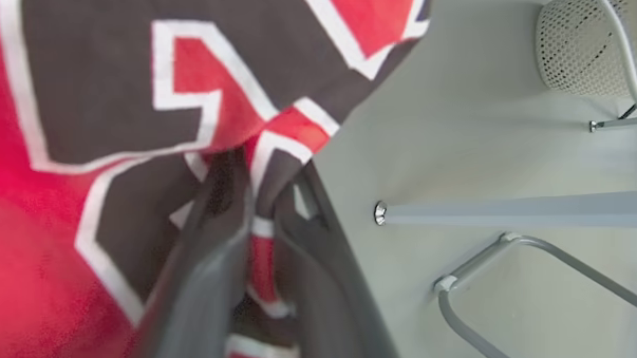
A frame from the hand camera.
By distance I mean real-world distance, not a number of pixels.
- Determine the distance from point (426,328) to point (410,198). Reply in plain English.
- Best guess: 0.28m.
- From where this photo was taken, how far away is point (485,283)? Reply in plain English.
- It's about 1.35m away.
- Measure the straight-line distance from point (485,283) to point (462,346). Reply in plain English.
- 0.17m or so.
